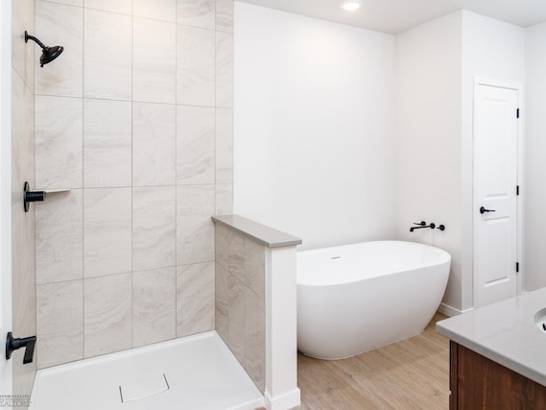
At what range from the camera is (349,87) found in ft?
11.5

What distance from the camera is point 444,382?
2.30 m

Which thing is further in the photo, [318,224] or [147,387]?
[318,224]

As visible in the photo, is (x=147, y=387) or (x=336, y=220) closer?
(x=147, y=387)

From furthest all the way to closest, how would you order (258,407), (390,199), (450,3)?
(390,199), (450,3), (258,407)

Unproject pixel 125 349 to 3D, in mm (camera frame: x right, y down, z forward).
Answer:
(-1048, 1022, 2664)

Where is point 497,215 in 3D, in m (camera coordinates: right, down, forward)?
(2.08, 0.10, 3.40)

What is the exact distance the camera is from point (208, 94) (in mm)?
2844

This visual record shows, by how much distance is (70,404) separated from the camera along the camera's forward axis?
6.91ft

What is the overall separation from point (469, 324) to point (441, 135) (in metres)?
2.61

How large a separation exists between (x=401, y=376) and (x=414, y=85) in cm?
260

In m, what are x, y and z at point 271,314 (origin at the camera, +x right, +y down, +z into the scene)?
(-0.01, 0.60, 2.04)

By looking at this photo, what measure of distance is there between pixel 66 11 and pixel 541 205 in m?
4.17

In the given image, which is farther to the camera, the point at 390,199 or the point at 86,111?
the point at 390,199

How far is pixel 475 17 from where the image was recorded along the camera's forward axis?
3.17m

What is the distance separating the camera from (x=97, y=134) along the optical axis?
2512mm

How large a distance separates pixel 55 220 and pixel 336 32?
9.15 ft

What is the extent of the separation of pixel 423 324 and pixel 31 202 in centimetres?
282

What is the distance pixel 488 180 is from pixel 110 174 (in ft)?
10.4

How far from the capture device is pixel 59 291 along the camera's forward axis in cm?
247

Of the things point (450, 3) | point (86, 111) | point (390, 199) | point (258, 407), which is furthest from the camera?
point (390, 199)

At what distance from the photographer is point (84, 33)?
243cm

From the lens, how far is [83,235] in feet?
8.25
